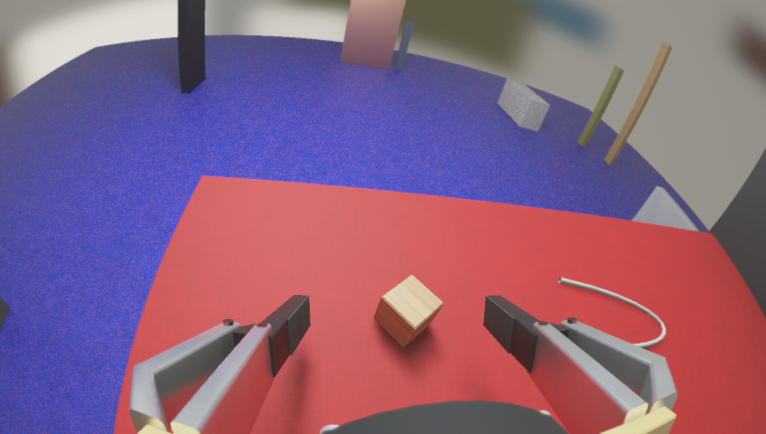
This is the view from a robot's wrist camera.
**Compute the left/right, up/down and forward/back components of the move to point <263, 284>, in the hand frame.**
left by 9.1 cm; up by 0.7 cm; forward by 3.3 cm

**What's the left/right, up/down, in/out move that gets the jaws onto point <247, 311>?**
left by 9.6 cm; down by 0.8 cm; forward by 1.5 cm

**Point <513, 278>: left or right of the hand?**
right

**In the left-right direction, how far is the block from the fingers?**
right by 0.6 cm

**How far off is the block from whoever took this picture?**
about 17.7 cm

**How far ahead of the fingertips is point <513, 278>, measured along the gripper's pointing direction?**
about 8.3 cm

